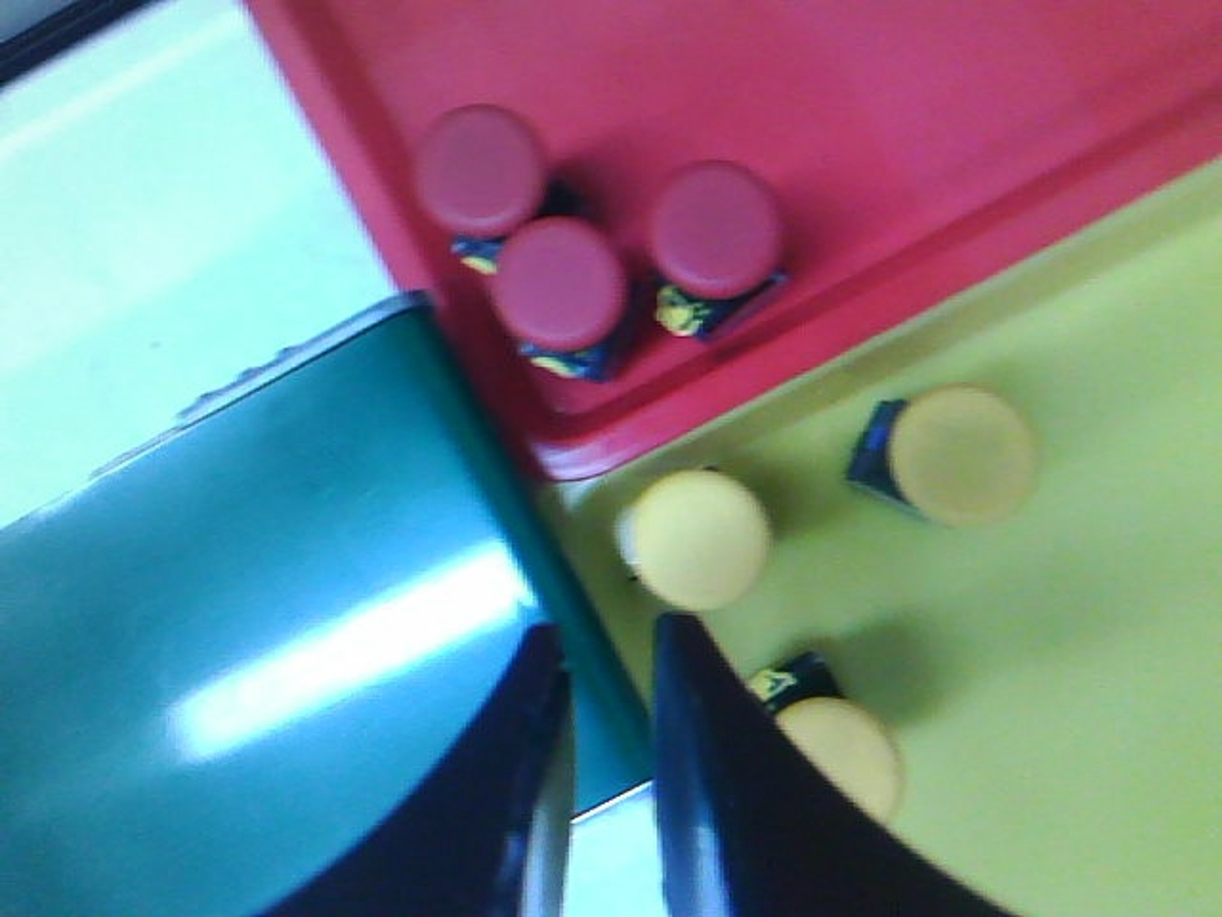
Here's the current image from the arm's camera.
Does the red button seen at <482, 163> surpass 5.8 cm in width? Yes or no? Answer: No
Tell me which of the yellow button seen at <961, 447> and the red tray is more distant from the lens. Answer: The red tray
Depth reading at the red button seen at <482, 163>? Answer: 26.3 cm
